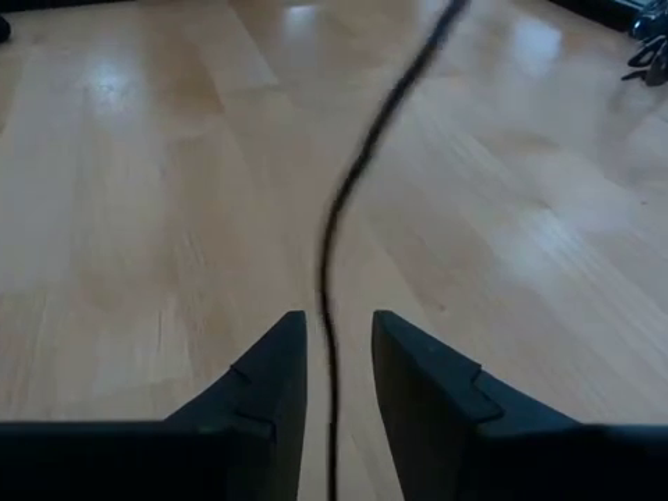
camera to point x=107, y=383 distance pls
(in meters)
0.142 meters
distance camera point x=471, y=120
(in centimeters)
27.9 centimeters
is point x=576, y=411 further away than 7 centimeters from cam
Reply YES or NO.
YES
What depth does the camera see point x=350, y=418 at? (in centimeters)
14.0 centimeters
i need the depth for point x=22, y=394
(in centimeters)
13.7 centimeters
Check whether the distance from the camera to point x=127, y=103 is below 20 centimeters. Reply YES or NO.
NO
